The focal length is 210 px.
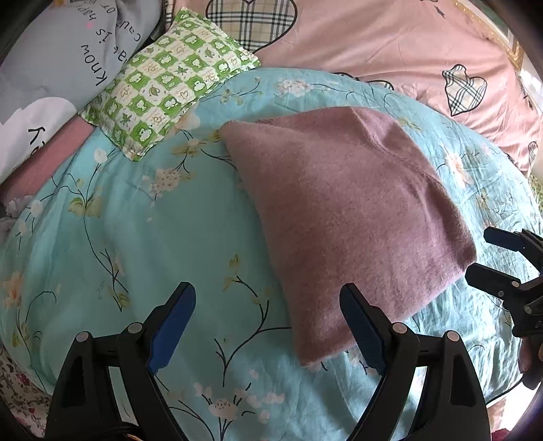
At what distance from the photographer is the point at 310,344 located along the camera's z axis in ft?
0.453

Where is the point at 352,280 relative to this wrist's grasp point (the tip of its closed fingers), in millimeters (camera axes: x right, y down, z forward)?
(64, 3, 16)

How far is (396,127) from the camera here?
0.808 ft

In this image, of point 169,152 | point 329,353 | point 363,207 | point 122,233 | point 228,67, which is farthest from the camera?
point 228,67

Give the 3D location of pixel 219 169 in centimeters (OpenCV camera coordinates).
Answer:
(-6.3, -7.9, 26.3)

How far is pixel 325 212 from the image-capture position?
0.159 m

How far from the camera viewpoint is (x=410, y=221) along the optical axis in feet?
0.548

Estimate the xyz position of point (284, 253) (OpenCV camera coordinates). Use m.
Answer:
(0.013, 0.019, 0.166)

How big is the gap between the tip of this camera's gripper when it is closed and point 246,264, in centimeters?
7.0

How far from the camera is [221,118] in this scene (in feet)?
1.033

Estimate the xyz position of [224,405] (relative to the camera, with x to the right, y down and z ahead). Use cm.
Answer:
(-3.6, 14.6, 12.7)

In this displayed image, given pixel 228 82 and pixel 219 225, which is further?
pixel 228 82

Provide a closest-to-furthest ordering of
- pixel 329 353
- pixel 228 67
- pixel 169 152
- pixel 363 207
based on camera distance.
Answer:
pixel 329 353 < pixel 363 207 < pixel 169 152 < pixel 228 67

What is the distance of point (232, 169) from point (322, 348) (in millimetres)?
228

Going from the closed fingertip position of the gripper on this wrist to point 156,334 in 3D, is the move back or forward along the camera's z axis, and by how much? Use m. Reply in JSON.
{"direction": "back", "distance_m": 0.064}

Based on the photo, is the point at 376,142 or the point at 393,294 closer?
the point at 393,294

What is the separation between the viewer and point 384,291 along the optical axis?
0.148 metres

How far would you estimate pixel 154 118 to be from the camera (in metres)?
0.287

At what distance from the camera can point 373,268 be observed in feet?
0.493

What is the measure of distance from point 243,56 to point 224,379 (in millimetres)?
551

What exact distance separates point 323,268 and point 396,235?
7.7 cm

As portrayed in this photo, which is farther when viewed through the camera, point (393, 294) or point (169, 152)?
point (169, 152)

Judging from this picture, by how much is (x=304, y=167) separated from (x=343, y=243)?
7.7cm

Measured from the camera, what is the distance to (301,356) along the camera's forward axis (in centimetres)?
13.9

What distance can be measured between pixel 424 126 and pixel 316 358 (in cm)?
47.7

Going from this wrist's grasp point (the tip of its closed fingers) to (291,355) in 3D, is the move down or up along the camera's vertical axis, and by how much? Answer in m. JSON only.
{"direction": "down", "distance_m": 0.071}

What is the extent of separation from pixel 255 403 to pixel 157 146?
36.9 centimetres
